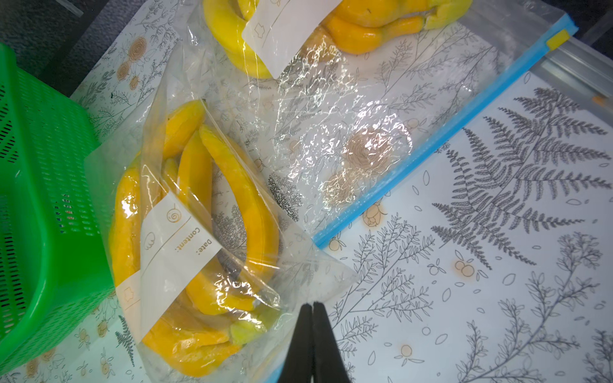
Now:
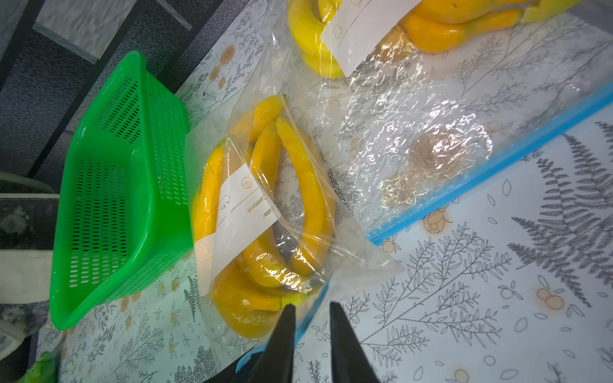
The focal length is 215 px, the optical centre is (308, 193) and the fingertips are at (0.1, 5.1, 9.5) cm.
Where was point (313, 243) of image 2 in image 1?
[259, 268]
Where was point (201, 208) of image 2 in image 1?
[119, 246]
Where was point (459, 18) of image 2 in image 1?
[374, 22]
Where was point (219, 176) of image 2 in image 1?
[138, 208]
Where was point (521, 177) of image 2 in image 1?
[436, 167]
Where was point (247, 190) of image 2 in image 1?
[176, 224]
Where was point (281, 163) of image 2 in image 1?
[215, 173]
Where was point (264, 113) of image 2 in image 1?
[182, 123]
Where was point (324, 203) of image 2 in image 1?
[267, 218]
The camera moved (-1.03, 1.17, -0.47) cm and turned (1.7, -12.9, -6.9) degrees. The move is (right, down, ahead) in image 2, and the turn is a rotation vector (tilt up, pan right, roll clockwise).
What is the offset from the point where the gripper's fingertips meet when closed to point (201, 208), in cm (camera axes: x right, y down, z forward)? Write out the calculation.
In image 1: (119, 246)
Lens distortion: small, but non-square pixels can throw off triangulation
Depth ~ 23.2 cm
Right of the camera = (x - centre x) * depth / focal length = (201 - 308) * 23.2 / 215 = -11.5 cm
Down from the camera = (y - centre y) * depth / focal length = (208 - 193) * 23.2 / 215 = 1.6 cm
Offset = (right, down, depth) - fingertips = (-11.5, 1.6, 23.2) - (0.1, 5.1, 9.5) = (-11.6, -3.5, 13.7) cm
Would the fingertips close on that exact spot? no
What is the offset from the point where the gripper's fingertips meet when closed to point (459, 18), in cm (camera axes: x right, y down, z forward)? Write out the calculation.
In image 1: (374, 22)
Lens distortion: small
With the camera's turn undone = (374, 22) rotated by (-1.7, 12.9, 6.9) degrees = (452, 27)
Shift in y = 27 - 18 = 9 px, too small to triangulate
Depth ~ 18.4 cm
Right of the camera ~ 12.9 cm
Down from the camera ~ -14.0 cm
Offset = (right, down, depth) - fingertips = (12.9, -14.0, 18.4) - (0.1, 5.1, 9.5) = (12.8, -19.1, 8.9) cm
Would the fingertips close on that exact spot? no
